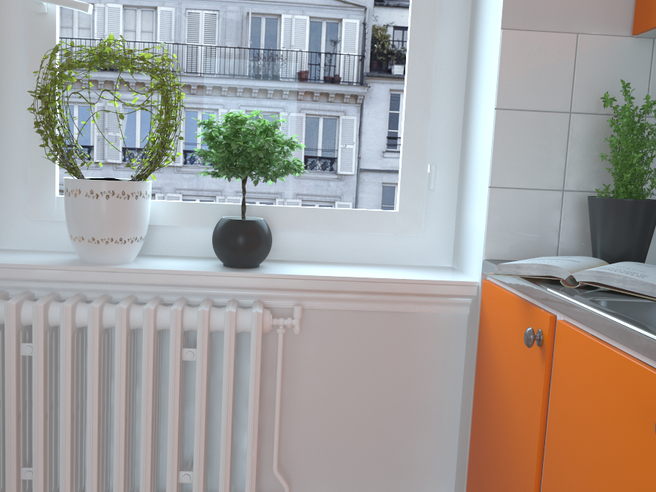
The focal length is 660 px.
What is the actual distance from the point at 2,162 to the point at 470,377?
54.1 inches

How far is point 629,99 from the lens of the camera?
4.70 ft

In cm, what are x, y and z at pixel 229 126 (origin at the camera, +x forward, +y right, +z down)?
(161, -24, -29)

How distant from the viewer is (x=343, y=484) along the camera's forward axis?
5.76 ft

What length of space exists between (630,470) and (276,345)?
94cm

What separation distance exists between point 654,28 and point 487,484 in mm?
1101

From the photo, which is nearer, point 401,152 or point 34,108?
point 34,108

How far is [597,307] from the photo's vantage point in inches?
42.2

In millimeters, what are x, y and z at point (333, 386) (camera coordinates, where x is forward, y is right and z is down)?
(1720, 13, 368)

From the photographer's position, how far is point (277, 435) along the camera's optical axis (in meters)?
1.65

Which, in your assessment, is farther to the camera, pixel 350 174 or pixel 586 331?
pixel 350 174

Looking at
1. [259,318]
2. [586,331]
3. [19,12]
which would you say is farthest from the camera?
[19,12]

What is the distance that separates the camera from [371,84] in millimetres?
1802

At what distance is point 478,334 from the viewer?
1.65 meters

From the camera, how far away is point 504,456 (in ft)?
4.68

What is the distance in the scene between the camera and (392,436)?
1750 millimetres

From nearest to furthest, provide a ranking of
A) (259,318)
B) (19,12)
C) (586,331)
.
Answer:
(586,331) → (259,318) → (19,12)

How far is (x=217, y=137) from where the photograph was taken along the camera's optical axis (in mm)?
1600

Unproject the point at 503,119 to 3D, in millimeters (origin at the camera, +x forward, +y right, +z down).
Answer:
(1584, 419, -303)

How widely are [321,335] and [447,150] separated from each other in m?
0.63

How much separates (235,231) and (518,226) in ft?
2.28

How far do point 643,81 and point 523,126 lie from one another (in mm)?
305

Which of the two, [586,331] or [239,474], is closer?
[586,331]
